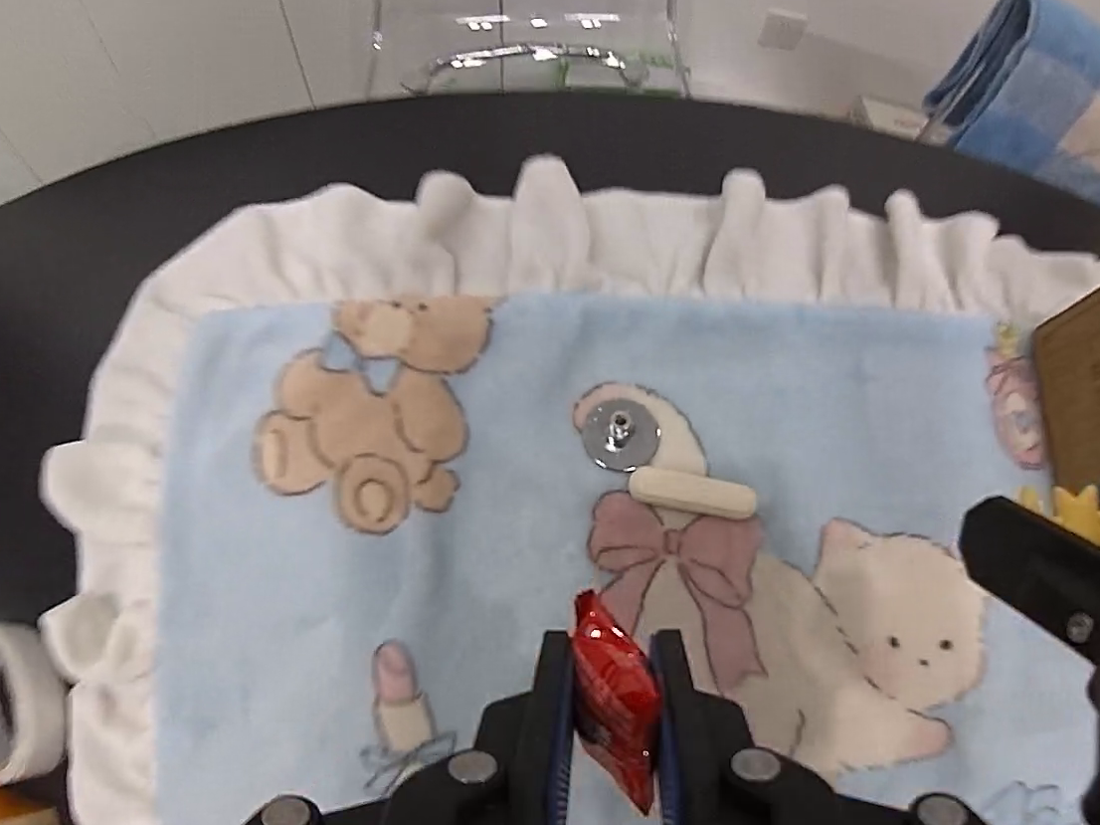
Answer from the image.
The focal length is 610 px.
Which side of the frame should the arm head for if it wants to avoid the blue towel at (1042, 95): left or right?
left

If the robot collected items in top-down order as shown in the photo, which of the round silver metal disc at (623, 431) or the red snack packet at (617, 696) would be collected earlier?
the round silver metal disc

Making a collage where they overlap and the real depth order is kept, which of the round silver metal disc or the red snack packet at (617, 696) goes behind?
the round silver metal disc

A shout from the camera bounces off each object. Which of the red snack packet at (617, 696) or the round silver metal disc sends its echo back quicker?
the red snack packet

